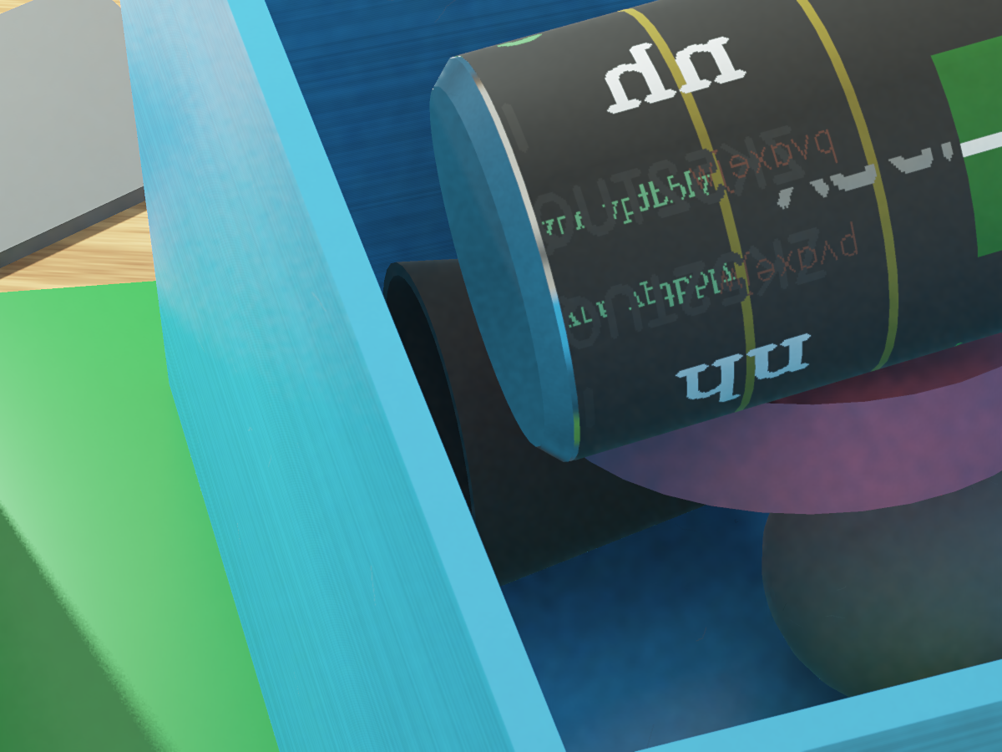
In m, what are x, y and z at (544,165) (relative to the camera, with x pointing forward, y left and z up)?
(0.399, -0.007, 0.034)

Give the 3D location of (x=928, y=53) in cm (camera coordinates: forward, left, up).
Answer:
(40.8, -7.1, 5.4)

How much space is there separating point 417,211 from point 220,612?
0.362 ft

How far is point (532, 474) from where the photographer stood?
1.734ft

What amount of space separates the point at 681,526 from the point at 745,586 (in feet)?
0.076

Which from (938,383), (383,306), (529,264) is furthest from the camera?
(938,383)

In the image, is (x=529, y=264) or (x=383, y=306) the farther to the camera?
(x=529, y=264)

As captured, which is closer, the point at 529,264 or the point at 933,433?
the point at 529,264

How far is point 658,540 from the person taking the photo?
0.589m

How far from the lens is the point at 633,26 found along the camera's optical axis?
1.373 ft

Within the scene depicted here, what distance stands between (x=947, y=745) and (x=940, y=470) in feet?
0.592

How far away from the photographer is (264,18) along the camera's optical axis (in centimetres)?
37.5

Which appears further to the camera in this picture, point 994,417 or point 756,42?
point 994,417

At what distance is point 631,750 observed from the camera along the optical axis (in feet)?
1.788

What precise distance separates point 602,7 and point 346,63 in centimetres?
6.3

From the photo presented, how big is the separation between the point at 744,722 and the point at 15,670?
6.57 inches

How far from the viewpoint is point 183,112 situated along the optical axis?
46.9cm

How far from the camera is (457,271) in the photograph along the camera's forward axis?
0.545m

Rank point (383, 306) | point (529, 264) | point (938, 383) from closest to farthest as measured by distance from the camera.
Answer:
point (383, 306)
point (529, 264)
point (938, 383)

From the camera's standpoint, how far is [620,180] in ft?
1.310

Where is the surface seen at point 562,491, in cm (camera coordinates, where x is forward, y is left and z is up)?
(53.4, -1.3, -2.5)

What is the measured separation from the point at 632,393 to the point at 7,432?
25.3 cm

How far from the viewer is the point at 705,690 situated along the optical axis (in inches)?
21.92
